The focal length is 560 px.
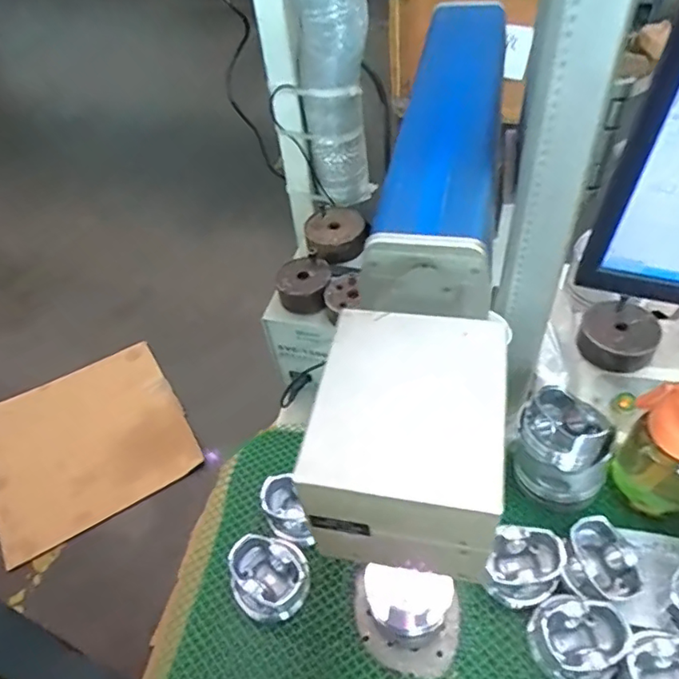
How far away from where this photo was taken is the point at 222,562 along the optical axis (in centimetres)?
62.9

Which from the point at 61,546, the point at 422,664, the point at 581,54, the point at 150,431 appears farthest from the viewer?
the point at 150,431

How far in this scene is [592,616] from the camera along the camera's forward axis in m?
0.551

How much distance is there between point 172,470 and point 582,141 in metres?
1.372

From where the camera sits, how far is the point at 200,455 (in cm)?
155.3

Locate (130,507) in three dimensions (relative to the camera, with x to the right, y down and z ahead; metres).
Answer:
(-0.556, 0.448, 1.489)

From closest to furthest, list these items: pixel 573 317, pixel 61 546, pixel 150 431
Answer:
1. pixel 573 317
2. pixel 61 546
3. pixel 150 431

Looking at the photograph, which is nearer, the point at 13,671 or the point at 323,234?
the point at 13,671

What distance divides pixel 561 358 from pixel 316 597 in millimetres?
430

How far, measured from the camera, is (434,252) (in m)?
0.387

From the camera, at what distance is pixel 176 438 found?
161.3 centimetres

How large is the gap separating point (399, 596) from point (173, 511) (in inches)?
43.45

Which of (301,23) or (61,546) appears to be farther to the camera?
(61,546)

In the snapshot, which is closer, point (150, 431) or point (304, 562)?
point (304, 562)

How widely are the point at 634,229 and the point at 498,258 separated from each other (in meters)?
0.119

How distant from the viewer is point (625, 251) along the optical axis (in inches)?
20.41

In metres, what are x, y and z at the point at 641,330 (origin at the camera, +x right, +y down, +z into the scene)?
(0.380, -0.012, 0.703)

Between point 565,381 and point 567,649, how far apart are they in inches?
12.47

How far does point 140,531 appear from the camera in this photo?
146.9 cm

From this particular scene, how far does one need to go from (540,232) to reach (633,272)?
0.099 meters

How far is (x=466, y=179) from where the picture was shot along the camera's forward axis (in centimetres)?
43.2

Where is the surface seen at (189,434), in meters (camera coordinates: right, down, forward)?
(-0.429, 0.271, 1.600)

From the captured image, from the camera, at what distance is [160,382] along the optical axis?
1.759 m
